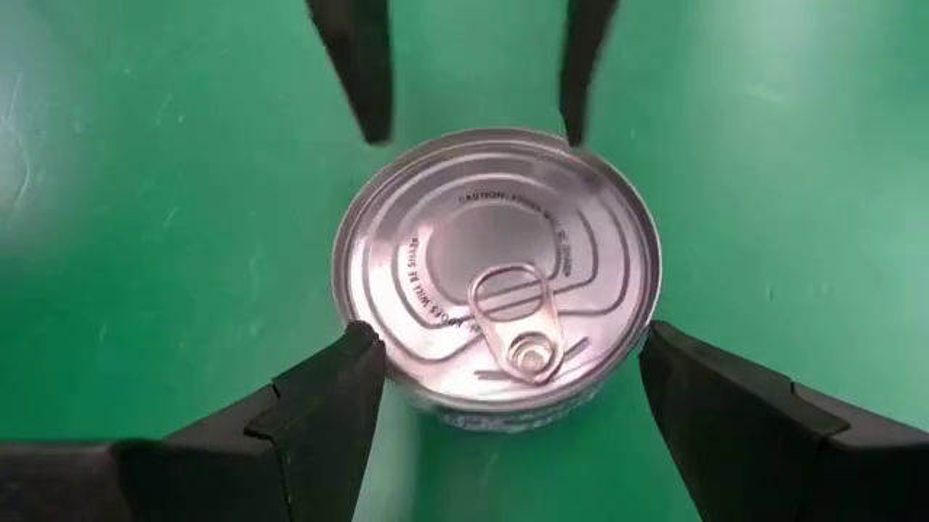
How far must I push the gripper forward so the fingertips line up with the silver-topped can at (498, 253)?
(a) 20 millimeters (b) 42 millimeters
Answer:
(a)
